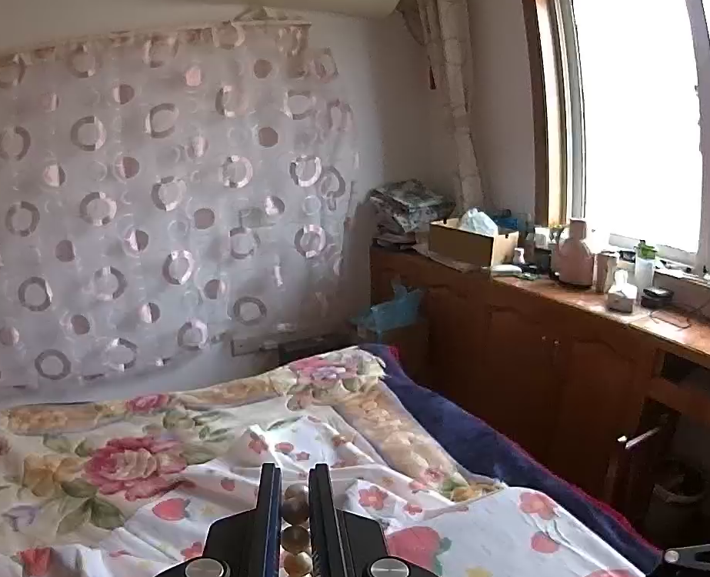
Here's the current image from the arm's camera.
**At what distance from the camera does the point at column 345, row 422 appear? No need to be exact.**
Looks like 115 centimetres.

**What distance is the point at column 129, row 229 from the camera at? No need to be exact.**
It's roughly 177 centimetres from the lens.

**Seen from the camera, which is farther off, the point at column 280, row 411 or the point at column 218, row 96?**
The point at column 218, row 96 sits farther back.

**Of the point at column 224, row 514 and the point at column 442, row 25, which one is farther from the camera?**
The point at column 442, row 25 sits farther back.

**What's the depth of the point at column 193, row 60 in this frame? No need to be exact.**
It's about 175 centimetres away.

**Between the point at column 193, row 60 and the point at column 129, row 229, how far is it? No need to be exact.**
Straight line: 77 centimetres.

